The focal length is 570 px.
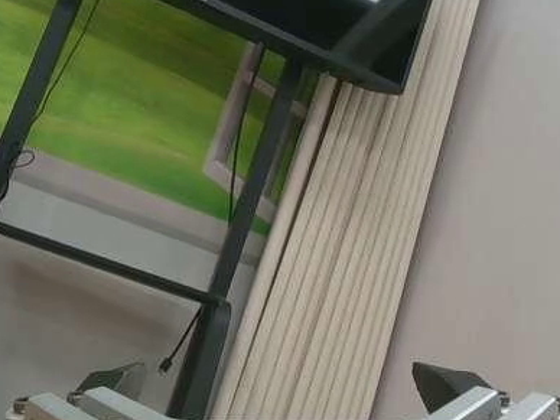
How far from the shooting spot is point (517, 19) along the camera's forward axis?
146.2 cm

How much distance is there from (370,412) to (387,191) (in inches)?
21.51

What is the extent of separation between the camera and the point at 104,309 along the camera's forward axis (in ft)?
4.26

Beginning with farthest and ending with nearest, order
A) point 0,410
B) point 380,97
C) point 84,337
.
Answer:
point 380,97
point 84,337
point 0,410

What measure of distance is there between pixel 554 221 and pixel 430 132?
45.5cm

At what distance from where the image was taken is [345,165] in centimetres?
139.0

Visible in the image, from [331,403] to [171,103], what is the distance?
0.82 meters

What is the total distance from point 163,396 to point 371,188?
0.71 m

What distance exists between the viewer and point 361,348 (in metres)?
1.35

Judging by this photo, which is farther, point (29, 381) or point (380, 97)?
point (380, 97)

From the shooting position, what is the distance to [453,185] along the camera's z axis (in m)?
1.43

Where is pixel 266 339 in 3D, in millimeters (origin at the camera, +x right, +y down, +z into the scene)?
(-32, 298, 1278)

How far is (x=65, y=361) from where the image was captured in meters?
1.26

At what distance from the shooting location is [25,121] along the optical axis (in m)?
1.16

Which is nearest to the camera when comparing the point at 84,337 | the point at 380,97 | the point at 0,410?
the point at 0,410

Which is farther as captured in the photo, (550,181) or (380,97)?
(380,97)

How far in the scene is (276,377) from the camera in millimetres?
1275

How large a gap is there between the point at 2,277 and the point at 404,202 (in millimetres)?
969

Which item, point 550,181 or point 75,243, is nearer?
point 550,181

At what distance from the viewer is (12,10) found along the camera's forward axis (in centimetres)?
129.1

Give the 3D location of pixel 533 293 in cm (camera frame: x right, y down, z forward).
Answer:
(47.7, 15.9, 107.7)

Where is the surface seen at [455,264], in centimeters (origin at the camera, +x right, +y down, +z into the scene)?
(40.2, 12.7, 131.1)

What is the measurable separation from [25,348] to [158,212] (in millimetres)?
434
